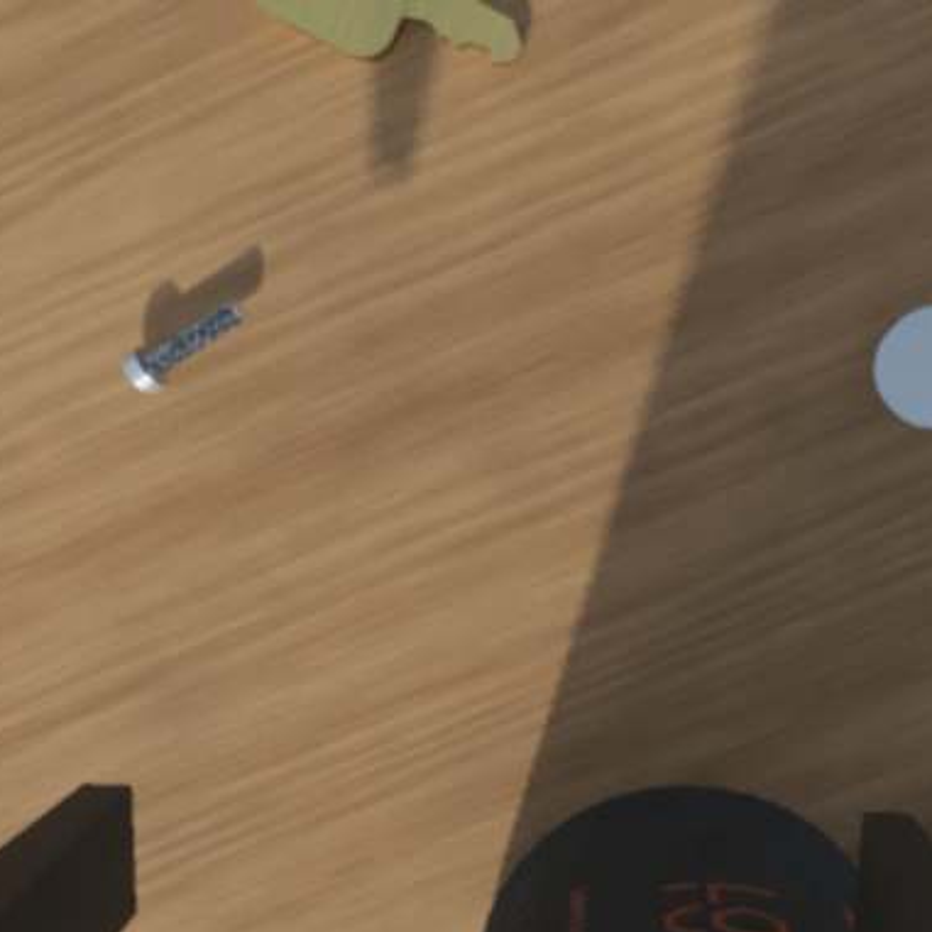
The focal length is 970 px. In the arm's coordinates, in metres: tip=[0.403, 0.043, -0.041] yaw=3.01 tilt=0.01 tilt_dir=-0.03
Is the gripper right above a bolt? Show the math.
Bolt: pixel (179, 348)
Spot straight below the gripper: (533, 694)
Gap right in the image ≈ -0.058 m
Gap up in the image ≈ 0.058 m
Image right, in the arm's axes = (cos(yaw), sin(yaw)) = (cos(3.01), sin(3.01)) = (-0.991, 0.131)
Image up, in the arm's axes = (-sin(yaw), cos(yaw)) = (-0.131, -0.991)
Move = gap right × image right + gap up × image up = -0.058 × (-0.991, 0.131) + 0.058 × (-0.131, -0.991) = (0.050, -0.065) m
New position = tip + move = (0.403, 0.043) + (0.050, -0.065) = (0.453, -0.022) m
Distance to move = √(0.050² + (-0.065)²) = 0.082 m
Lined up (within 0.02 m)? 0.082 ≥ 0.02, so no
